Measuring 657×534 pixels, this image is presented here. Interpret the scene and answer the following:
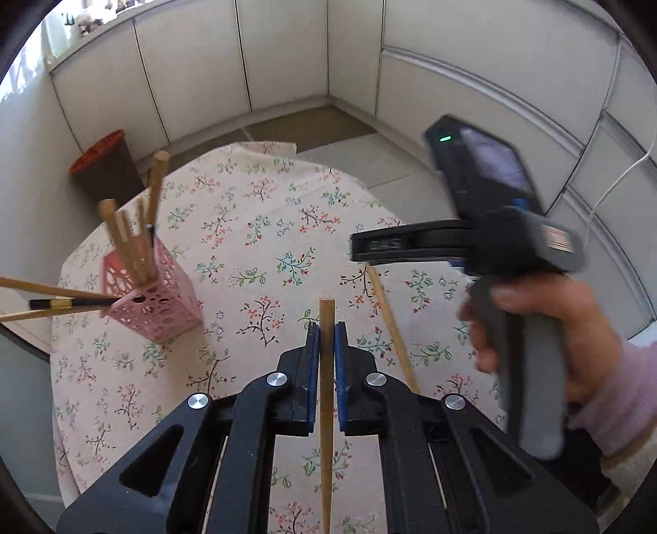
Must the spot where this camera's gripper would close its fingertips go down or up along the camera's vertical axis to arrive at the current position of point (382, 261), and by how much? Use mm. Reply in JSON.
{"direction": "up", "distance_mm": 40}

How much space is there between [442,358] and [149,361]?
32.0 centimetres

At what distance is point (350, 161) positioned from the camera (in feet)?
2.762

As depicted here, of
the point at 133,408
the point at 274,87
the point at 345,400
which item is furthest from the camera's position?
the point at 274,87

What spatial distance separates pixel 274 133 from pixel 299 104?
261 mm

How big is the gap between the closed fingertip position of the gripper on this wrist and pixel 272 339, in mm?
130

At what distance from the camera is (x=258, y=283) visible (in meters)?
0.279

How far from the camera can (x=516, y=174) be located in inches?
4.84

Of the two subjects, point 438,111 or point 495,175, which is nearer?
point 495,175

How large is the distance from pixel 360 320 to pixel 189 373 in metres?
0.190

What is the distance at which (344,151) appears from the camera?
87.9cm

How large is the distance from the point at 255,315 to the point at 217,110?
104.3 centimetres

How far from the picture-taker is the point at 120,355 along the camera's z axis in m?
0.221

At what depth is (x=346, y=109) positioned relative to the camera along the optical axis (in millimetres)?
1053

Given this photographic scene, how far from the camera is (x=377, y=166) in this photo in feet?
2.703

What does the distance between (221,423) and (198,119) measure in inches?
46.36

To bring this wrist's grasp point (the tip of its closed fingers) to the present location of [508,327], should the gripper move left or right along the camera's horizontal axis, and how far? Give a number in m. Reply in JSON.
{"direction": "right", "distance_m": 0.094}

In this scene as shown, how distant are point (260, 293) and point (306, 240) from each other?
0.088m

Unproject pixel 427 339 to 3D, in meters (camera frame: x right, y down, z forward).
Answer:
(0.101, 0.072, 0.239)

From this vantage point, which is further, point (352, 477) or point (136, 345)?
point (136, 345)

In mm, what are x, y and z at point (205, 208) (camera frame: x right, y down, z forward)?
(-189, -91, 348)

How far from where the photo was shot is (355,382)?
0.082 m

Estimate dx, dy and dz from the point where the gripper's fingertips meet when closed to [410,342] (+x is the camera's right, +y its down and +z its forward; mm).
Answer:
(82, 40, 107)

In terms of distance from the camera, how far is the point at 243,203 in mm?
355

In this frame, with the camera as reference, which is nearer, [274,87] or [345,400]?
[345,400]

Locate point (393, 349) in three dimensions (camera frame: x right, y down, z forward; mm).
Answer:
(64, 80, 235)

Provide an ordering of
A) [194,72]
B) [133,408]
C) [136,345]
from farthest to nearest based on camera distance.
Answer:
1. [194,72]
2. [136,345]
3. [133,408]
